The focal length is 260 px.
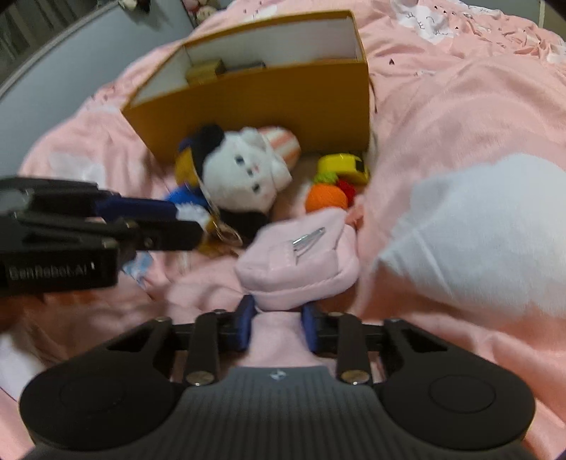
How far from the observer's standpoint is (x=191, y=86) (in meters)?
0.24

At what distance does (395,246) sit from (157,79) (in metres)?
0.40

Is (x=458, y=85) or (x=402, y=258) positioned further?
(x=458, y=85)

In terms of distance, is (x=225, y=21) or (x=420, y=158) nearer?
(x=420, y=158)

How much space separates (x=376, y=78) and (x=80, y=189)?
1.232 feet

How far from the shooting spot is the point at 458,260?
106 mm

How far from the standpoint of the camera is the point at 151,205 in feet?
0.53

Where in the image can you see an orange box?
[283,96]

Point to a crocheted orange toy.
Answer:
(325, 196)

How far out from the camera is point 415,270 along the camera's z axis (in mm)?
125

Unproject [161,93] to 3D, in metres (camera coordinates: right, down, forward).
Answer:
(-0.181, -0.225, 0.339)

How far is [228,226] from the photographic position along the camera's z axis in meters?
0.25

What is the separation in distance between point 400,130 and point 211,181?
0.19 m

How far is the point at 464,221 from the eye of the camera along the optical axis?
4.32 inches

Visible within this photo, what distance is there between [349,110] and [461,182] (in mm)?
158

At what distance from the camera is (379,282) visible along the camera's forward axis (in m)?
0.15

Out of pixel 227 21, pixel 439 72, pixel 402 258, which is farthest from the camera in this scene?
pixel 227 21

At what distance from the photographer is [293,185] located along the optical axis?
0.985ft

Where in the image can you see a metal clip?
(302, 240)

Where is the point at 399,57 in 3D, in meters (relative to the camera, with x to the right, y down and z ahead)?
(0.209, -0.312, 0.346)
